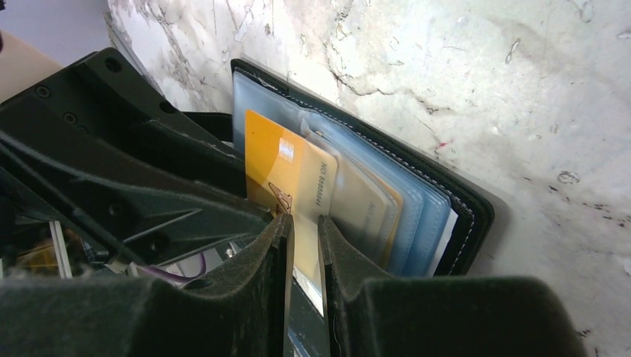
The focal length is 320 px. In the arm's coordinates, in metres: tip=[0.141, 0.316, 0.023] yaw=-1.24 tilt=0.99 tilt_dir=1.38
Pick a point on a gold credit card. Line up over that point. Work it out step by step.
Gold credit card: pixel (290, 166)
Spot straight below the gripper: (313, 218)
Offset right in the picture ≈ -0.012 m
Offset up in the picture ≈ 0.023 m
Picture right, in the arm's axes = (cos(yaw), sin(yaw)) = (cos(-1.24), sin(-1.24)) = (0.325, -0.946)
Picture up, in the arm's axes = (-sin(yaw), cos(yaw)) = (0.946, 0.325)
Move = offset right * picture right + offset up * picture up = -0.012 * (0.325, -0.946) + 0.023 * (0.946, 0.325) = (0.018, 0.019) m
Goal = tip + move = (0.141, 0.316) + (0.018, 0.019) = (0.159, 0.335) m
Length of the move = sqrt(0.018^2 + 0.019^2) = 0.026 m
Lined up already (within 0.02 m)? 0.026 >= 0.02, so no
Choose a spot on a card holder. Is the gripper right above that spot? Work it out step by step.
Card holder: pixel (281, 100)
Spot straight below the gripper: (313, 218)
Offset right in the picture ≈ -0.025 m
Offset up in the picture ≈ 0.051 m
Picture right, in the arm's axes = (cos(yaw), sin(yaw)) = (cos(-1.24), sin(-1.24)) = (0.325, -0.946)
Picture up, in the arm's axes = (-sin(yaw), cos(yaw)) = (0.946, 0.325)
Move = offset right * picture right + offset up * picture up = -0.025 * (0.325, -0.946) + 0.051 * (0.946, 0.325) = (0.040, 0.040) m
Goal = tip + move = (0.141, 0.316) + (0.040, 0.040) = (0.181, 0.356) m
Length of the move = sqrt(0.040^2 + 0.040^2) = 0.057 m
Lined up (within 0.02 m)? 0.057 >= 0.02, so no
